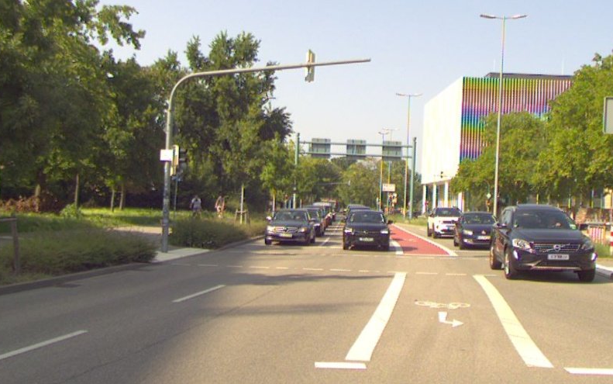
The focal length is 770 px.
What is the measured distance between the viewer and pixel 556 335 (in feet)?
30.9

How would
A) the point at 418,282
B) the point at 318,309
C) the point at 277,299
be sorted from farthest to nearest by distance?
the point at 418,282
the point at 277,299
the point at 318,309

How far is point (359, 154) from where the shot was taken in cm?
7086

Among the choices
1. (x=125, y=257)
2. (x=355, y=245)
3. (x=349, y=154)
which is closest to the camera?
(x=125, y=257)

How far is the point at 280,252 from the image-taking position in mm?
24583

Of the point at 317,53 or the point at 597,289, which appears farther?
the point at 317,53

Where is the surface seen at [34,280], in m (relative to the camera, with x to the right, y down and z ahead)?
(-4.91, 1.53, 13.59)

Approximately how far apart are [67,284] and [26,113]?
311cm

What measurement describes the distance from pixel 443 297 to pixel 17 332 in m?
7.30

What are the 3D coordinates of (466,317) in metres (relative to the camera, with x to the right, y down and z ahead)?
(2.23, 1.69, 10.86)

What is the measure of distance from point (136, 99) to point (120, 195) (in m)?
21.2

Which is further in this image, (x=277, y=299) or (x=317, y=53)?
(x=317, y=53)

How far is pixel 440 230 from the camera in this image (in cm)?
4061

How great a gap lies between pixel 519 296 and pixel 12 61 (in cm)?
974

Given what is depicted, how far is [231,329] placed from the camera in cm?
925

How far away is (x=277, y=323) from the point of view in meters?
9.80

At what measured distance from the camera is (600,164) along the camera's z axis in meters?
70.7

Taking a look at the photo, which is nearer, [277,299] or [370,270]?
[277,299]

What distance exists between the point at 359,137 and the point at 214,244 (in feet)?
150

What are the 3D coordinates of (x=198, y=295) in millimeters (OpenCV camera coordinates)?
(-1816, 1659, 12751)

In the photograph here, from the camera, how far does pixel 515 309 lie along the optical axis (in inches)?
467

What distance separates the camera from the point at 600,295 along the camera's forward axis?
13976 millimetres

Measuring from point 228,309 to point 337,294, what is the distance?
8.92 feet
